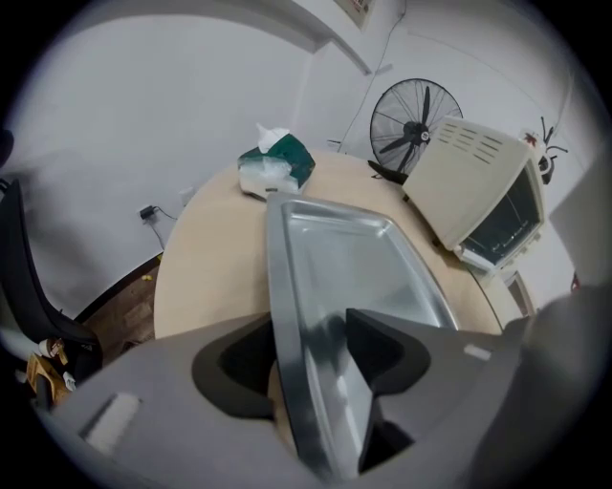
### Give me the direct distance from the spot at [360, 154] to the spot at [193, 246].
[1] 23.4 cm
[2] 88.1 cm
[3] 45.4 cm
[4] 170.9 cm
[4]

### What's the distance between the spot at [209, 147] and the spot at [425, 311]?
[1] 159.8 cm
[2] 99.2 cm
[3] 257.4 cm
[2]

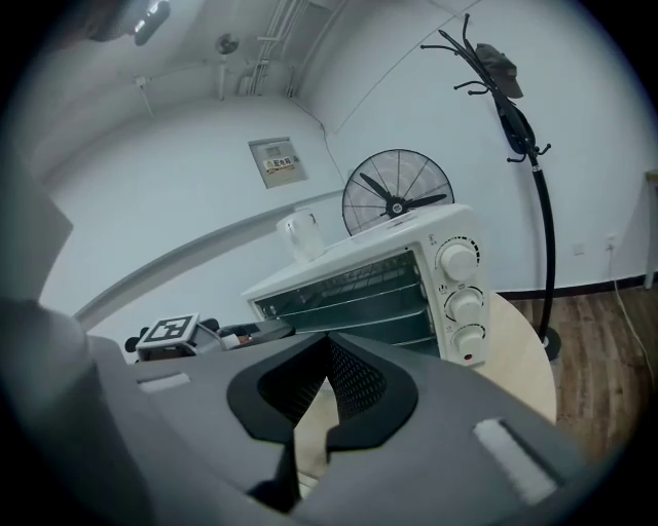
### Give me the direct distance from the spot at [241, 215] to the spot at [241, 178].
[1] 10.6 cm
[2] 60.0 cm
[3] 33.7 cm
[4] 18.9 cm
[3]

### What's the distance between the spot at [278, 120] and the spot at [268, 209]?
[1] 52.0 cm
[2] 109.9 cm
[2]

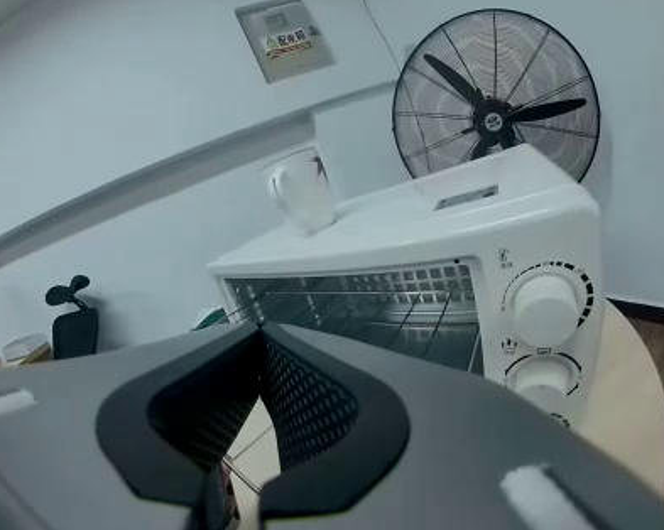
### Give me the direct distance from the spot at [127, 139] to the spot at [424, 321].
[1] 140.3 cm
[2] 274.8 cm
[1]

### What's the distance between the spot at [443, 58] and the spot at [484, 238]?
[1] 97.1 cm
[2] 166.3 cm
[1]

